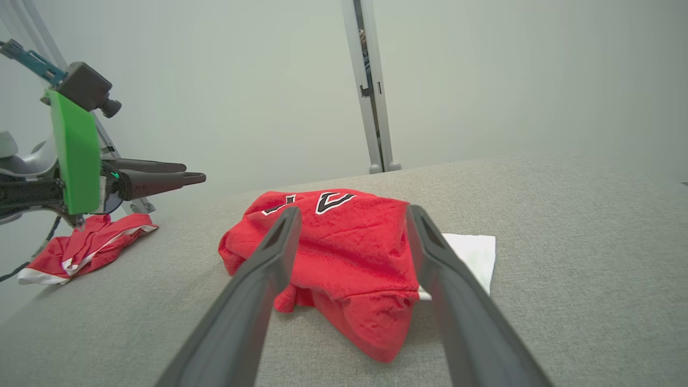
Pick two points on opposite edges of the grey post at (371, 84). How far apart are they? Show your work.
Physical span ≈ 8.4 cm
Edges: (356, 87), (383, 82)
Apparent span = sqrt((383 - 356)^2 + (87 - 82)^2) = 27 px
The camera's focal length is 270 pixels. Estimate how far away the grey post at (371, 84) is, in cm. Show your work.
Depth = focal length * physical span / apparent span = 270 * 8.4 / 27 = 84.0 cm
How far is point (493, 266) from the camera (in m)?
0.272
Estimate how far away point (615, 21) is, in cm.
64.0
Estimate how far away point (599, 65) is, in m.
0.693
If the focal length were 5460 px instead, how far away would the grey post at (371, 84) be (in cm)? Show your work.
Depth = focal length * physical span / apparent span = 5460 * 8.4 / 27 = 1698.7 cm
